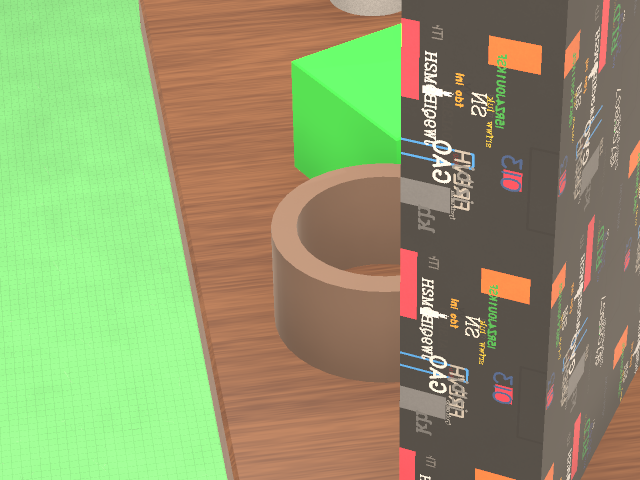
Operator: How much further from the lens than the surface at <430, 107> is the surface at <307, 31>?
A) 44.0 centimetres
B) 70.9 centimetres
Robot: A) 44.0 centimetres
Operator: i need the depth for the surface at <110, 96>
A) 229.8 centimetres
B) 440.7 centimetres
C) 119.8 centimetres
Robot: A) 229.8 centimetres
Operator: Now find how far the surface at <527, 466> is from the surface at <367, 458>.
A) 9.8 centimetres
B) 4.9 centimetres
Robot: A) 9.8 centimetres
Operator: How far is the surface at <361, 181> from where the picture was taken?
A) 133.6 centimetres
B) 194.9 centimetres
C) 91.6 centimetres
Robot: C) 91.6 centimetres
Operator: What depth would a depth sensor at the camera report for the surface at <527, 466>?
A) 108.6 centimetres
B) 75.4 centimetres
C) 156.5 centimetres
D) 52.3 centimetres
Robot: B) 75.4 centimetres
Operator: Give an estimate of the distance between the surface at <361, 181> and the surface at <307, 31>.
A) 22.8 centimetres
B) 155.4 centimetres
C) 43.3 centimetres
D) 82.0 centimetres
Robot: A) 22.8 centimetres
Operator: Is the surface at <367, 458> nearer the camera than the surface at <536, 45> is?
A) Yes
B) No
Robot: B) No
Operator: How far is it from the surface at <536, 45> over to the surface at <430, 107>?
A) 1.2 centimetres
B) 4.8 centimetres
C) 2.4 centimetres
D) 9.7 centimetres
Robot: B) 4.8 centimetres
